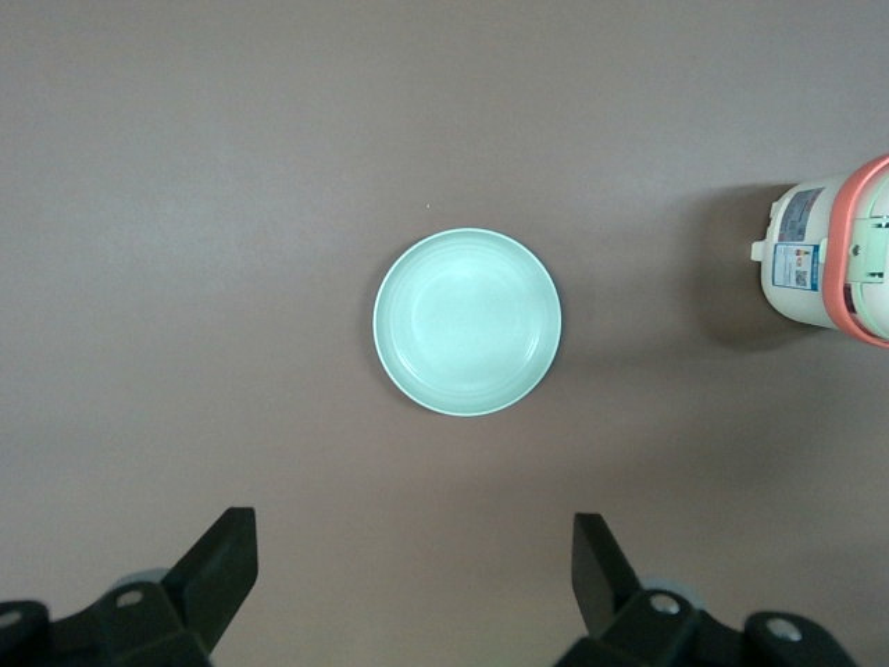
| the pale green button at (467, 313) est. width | 18.8 centimetres |
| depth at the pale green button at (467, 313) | 55.7 centimetres |
